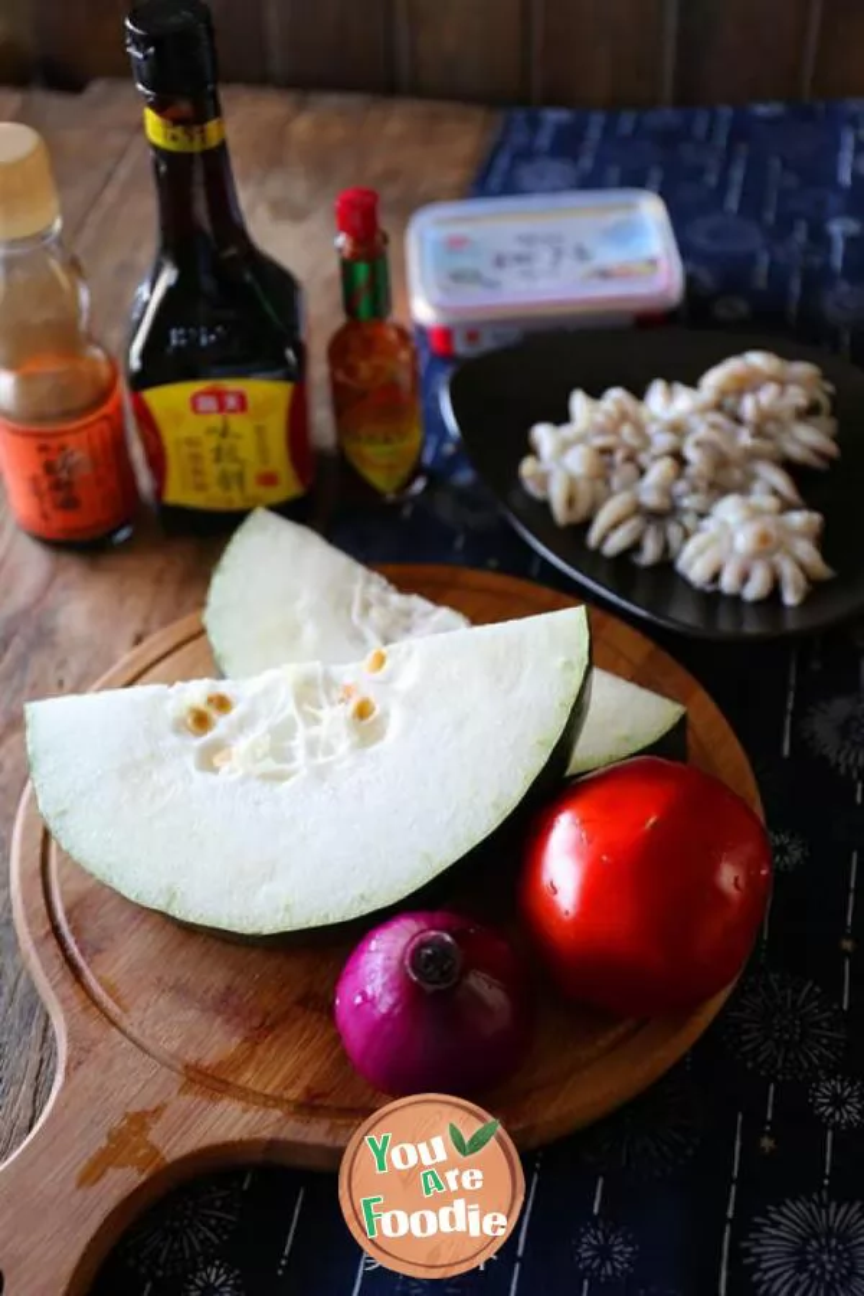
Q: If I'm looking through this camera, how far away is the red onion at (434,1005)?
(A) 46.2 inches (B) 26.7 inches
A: (B) 26.7 inches
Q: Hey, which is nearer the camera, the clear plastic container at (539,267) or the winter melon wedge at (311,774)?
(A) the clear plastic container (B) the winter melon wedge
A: (B) the winter melon wedge
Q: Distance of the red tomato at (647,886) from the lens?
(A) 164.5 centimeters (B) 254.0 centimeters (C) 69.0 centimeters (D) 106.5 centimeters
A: (C) 69.0 centimeters
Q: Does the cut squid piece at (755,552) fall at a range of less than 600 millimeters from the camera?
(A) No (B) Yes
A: (A) No
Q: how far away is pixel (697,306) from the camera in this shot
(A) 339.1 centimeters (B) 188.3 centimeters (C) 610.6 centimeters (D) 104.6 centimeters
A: (D) 104.6 centimeters
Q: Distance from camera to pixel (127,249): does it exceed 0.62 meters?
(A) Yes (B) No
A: (A) Yes
